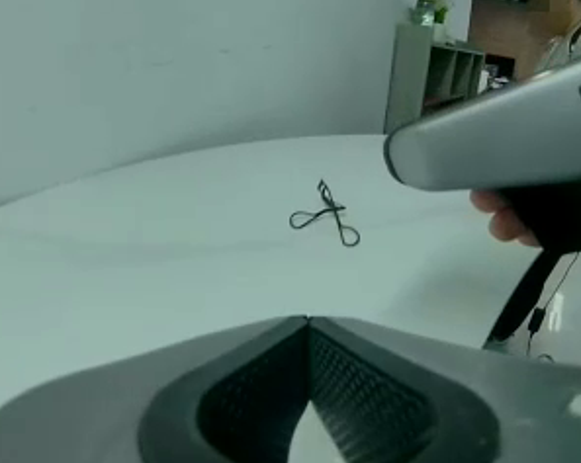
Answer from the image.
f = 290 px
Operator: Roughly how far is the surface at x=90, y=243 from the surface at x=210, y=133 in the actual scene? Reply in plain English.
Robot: My estimate is 33.2 cm.
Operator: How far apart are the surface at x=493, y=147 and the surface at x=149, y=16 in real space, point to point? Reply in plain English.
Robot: It's about 51.4 cm.
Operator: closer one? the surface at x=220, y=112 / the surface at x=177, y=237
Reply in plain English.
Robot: The surface at x=177, y=237, it seems.
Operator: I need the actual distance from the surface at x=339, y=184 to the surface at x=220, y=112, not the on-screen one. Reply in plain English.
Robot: Looks like 29.4 cm.
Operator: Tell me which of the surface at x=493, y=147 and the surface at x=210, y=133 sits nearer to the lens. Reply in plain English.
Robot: The surface at x=493, y=147 is closest.
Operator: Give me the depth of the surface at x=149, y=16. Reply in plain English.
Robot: The depth is 36.4 cm.
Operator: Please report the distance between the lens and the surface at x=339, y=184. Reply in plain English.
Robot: Approximately 42.7 cm.
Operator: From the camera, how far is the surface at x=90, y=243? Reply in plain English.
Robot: Close to 30.1 cm.
